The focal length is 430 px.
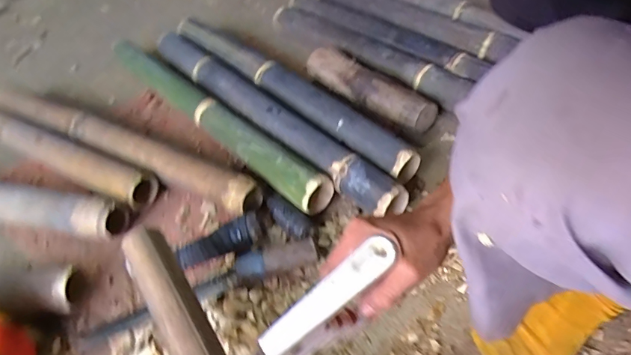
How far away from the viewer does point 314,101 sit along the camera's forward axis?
2.246 ft

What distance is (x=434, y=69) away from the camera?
0.70m

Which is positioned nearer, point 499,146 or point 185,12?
point 499,146

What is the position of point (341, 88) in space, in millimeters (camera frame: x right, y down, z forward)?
(43, -150, 718)

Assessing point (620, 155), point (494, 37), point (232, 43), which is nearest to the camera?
point (620, 155)

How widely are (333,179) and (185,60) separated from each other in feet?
1.36

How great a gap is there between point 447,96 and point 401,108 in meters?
0.09

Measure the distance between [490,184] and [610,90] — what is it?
0.06 m

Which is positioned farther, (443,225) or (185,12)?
(185,12)

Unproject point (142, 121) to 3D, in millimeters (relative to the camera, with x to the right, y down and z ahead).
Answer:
(-318, -102, 785)

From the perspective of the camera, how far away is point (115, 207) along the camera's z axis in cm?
59.7

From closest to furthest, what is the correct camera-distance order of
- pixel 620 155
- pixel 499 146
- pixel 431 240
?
pixel 620 155, pixel 499 146, pixel 431 240

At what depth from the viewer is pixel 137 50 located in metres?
0.87

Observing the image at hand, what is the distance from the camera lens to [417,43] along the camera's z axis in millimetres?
755

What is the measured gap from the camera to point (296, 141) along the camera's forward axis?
638mm

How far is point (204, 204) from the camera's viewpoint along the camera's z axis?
636mm

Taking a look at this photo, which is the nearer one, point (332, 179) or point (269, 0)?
point (332, 179)

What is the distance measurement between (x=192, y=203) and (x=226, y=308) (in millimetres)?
183

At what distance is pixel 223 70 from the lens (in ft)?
2.46

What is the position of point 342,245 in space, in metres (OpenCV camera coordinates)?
(0.022, 0.053, 0.338)

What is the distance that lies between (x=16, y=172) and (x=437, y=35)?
755mm

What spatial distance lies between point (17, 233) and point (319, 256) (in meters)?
0.48

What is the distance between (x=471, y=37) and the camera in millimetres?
735
